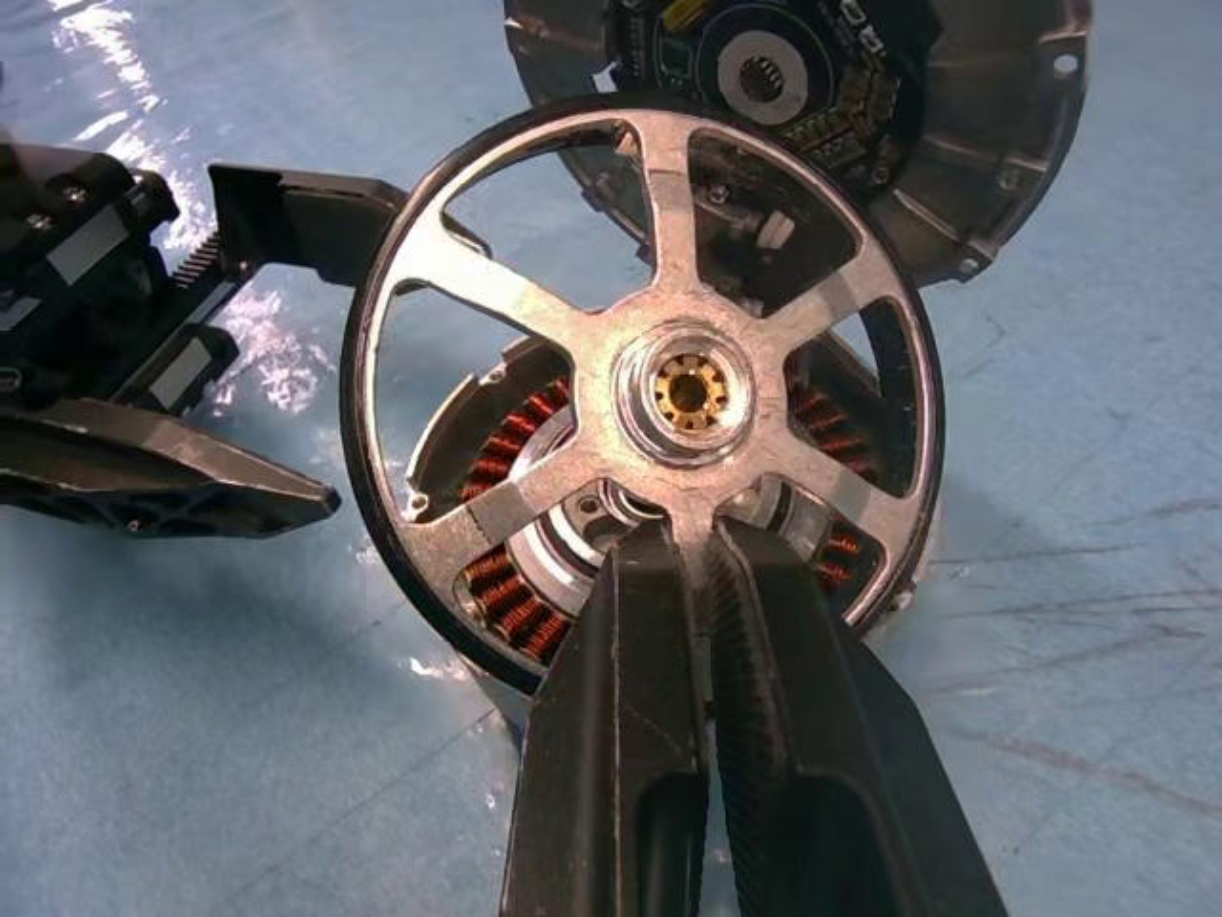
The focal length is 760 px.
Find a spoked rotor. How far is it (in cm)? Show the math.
Location: (694, 402)
Endpoints: (344, 437), (927, 324)
Size in the image = sqrt((927 - 344)^2 + (437 - 324)^2) = 594 px
Actual size: about 8.1 cm
Distance from the camera = focal length * actual size / size in the image = 760 * 8.1 / 594 = 10.4 cm
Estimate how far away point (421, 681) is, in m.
0.152
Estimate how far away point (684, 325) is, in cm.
9.7
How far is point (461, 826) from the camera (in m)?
0.134
